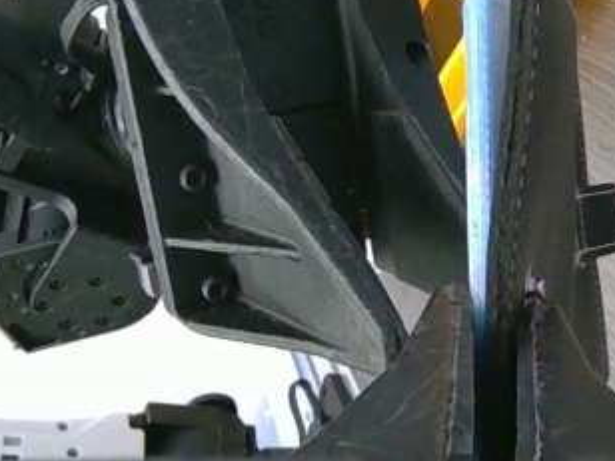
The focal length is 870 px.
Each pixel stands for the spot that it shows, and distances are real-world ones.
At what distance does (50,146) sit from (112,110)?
2.6 cm

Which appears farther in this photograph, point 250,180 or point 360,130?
point 360,130

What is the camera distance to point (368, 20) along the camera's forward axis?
0.762ft

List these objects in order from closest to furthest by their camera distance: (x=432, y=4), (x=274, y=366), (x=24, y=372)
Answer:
(x=432, y=4), (x=274, y=366), (x=24, y=372)

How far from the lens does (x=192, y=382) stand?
2.893 feet

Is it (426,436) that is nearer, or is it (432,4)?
(426,436)

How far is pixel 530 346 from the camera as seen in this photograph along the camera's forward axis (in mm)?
108

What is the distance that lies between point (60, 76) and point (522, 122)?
21.7 centimetres

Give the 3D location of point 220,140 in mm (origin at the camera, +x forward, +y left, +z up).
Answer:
(206, 18, 20)

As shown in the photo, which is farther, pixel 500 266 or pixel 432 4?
pixel 432 4

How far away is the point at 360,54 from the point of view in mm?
237

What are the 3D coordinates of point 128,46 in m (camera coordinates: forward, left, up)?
(0.226, 0.042, 0.045)

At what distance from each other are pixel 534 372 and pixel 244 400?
2.579 ft

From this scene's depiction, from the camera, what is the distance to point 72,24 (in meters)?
0.298

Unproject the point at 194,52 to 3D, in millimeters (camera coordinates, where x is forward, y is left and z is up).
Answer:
(215, 25, 42)

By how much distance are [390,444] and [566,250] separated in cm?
7.0

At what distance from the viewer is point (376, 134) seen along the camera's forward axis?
234 millimetres

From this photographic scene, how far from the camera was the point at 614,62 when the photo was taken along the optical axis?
373 mm

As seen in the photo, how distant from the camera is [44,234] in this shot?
0.347 m

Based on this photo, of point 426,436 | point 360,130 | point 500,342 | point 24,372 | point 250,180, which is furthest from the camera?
point 24,372

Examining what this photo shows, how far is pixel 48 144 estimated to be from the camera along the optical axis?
0.321m

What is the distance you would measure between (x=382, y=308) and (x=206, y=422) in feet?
1.286
